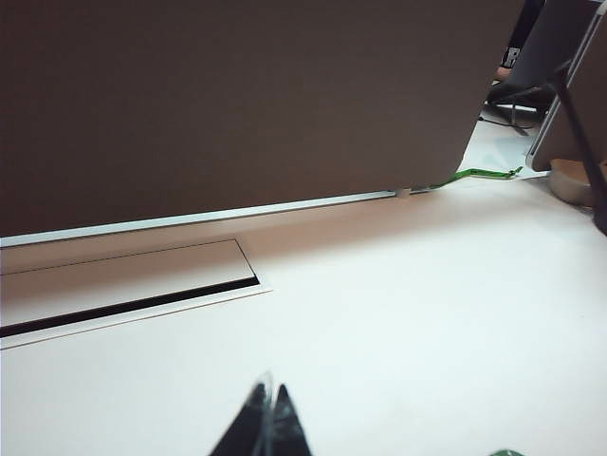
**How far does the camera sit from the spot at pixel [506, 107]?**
1.286 meters

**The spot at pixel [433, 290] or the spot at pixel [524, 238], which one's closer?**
the spot at pixel [433, 290]

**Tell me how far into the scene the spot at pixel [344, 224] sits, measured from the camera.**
0.644 meters

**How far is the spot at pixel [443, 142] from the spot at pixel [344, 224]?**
0.216 meters

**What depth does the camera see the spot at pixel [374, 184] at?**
0.681 meters

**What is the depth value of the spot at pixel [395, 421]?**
0.387 meters

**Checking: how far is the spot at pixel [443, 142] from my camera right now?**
0.695 meters

